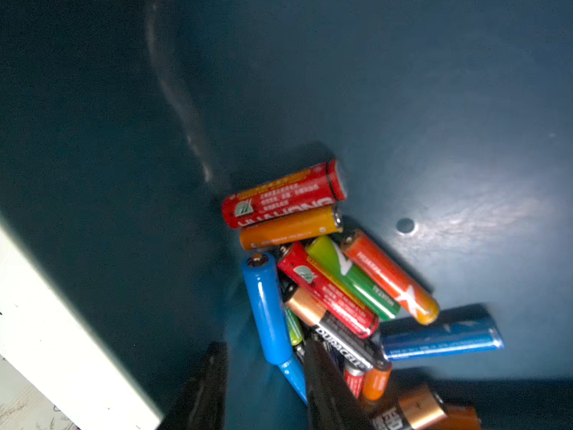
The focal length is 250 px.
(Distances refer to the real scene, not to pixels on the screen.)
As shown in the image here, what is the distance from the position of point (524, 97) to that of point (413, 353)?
94 millimetres

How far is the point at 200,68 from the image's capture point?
0.087 meters

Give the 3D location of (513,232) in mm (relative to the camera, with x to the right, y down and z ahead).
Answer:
(74, 5, 88)

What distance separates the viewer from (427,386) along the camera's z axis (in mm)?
125

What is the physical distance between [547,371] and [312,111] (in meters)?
0.134

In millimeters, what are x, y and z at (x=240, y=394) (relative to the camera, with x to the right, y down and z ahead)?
(-18, 66, 98)

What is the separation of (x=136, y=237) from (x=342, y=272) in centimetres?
7.4

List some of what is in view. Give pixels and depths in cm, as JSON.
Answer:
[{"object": "batteries", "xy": [320, 285], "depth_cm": 10.4}, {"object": "long blue battery", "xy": [263, 300], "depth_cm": 9.9}]

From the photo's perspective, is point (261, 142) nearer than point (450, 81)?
No

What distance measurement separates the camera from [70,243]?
5.7cm

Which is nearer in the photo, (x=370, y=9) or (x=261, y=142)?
(x=370, y=9)

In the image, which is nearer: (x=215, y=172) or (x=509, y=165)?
(x=509, y=165)

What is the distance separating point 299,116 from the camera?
3.44 inches

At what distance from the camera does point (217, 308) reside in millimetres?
95

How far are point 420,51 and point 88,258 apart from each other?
102mm

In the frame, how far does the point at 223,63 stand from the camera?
85 mm

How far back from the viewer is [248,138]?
3.75 inches

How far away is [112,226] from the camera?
0.214 feet
